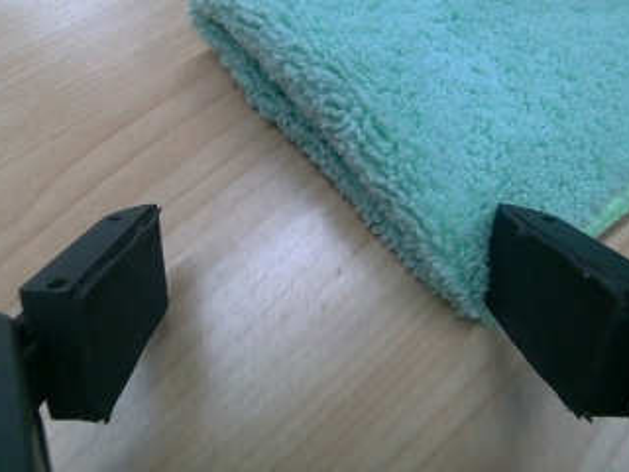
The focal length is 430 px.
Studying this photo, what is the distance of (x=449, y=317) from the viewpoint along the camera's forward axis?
0.348 ft

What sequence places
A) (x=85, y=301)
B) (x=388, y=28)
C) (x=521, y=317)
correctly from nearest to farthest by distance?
(x=85, y=301)
(x=521, y=317)
(x=388, y=28)

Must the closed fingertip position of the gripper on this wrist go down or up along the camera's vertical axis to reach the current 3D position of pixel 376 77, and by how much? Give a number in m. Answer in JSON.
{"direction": "up", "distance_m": 0.039}

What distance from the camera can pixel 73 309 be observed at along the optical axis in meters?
0.062

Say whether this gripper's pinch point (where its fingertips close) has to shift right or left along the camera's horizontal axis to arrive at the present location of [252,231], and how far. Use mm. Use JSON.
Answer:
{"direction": "left", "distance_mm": 22}

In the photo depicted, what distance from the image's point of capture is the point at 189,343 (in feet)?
0.332

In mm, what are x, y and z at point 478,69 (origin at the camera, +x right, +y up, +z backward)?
(41, 42, -108)

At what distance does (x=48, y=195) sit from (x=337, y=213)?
0.081 metres

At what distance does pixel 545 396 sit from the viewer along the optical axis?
0.100 metres

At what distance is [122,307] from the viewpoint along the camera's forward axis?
0.243 feet

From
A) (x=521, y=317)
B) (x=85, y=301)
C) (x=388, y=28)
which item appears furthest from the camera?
(x=388, y=28)

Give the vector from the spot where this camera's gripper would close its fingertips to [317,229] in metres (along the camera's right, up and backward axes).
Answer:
(-0.005, 0.004, -0.003)

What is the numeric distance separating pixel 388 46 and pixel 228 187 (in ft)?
0.181

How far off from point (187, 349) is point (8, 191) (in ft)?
0.230

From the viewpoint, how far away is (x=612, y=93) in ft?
0.365

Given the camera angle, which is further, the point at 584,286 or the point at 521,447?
the point at 521,447

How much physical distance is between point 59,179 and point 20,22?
0.070m

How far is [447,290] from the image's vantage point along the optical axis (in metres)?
0.095

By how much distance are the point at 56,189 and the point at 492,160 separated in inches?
4.52

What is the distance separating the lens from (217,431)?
0.094 meters

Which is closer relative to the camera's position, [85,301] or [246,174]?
[85,301]

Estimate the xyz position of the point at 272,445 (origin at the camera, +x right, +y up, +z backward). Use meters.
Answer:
(-0.009, -0.046, -0.093)

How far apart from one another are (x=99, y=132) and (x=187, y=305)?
0.204ft

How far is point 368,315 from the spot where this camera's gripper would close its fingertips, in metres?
0.020

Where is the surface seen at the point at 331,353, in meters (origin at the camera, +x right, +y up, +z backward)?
(0.004, -0.028, -0.102)

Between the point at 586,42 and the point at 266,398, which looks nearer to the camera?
the point at 266,398

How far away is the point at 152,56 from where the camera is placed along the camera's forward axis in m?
0.139
